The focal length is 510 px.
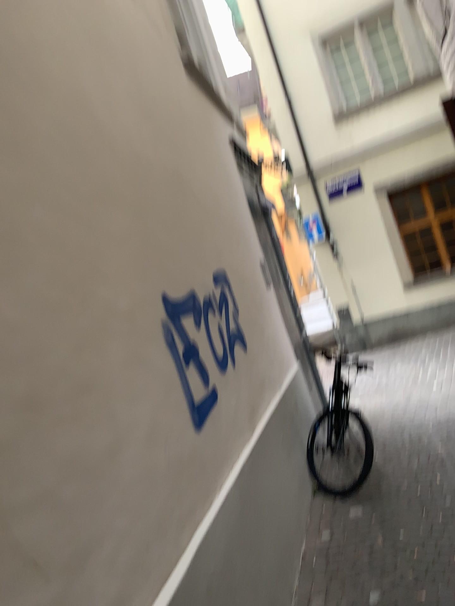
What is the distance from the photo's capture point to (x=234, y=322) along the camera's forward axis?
3.41 m

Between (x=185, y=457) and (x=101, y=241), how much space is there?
0.86 meters

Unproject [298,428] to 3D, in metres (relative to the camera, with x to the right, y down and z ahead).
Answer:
(0.58, 1.05, 4.17)

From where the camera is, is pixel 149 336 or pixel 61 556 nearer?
pixel 61 556

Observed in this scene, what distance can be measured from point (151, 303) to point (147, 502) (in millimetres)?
806

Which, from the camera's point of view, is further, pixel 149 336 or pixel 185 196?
pixel 185 196

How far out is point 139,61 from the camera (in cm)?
295

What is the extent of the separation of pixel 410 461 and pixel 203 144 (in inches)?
118

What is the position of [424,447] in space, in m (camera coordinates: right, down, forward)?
(1.64, 1.22, 4.24)

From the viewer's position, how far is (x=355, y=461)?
13.7ft

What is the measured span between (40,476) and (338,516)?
2695mm

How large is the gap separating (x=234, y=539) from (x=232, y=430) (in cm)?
63

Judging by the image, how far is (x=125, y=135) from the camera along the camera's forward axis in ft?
7.67

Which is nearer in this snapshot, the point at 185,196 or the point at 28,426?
the point at 28,426

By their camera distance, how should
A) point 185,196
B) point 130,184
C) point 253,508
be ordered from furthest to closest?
point 185,196 → point 253,508 → point 130,184

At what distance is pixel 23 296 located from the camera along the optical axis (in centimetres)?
128

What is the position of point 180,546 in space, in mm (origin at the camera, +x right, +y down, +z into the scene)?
(-156, 794, 1640)

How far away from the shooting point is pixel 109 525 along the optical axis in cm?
132

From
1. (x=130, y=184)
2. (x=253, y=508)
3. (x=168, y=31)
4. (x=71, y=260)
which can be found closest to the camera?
(x=71, y=260)

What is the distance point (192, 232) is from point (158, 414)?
1.45 m

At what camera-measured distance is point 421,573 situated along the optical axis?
2.53 meters

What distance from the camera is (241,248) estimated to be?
167 inches

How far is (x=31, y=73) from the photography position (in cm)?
164
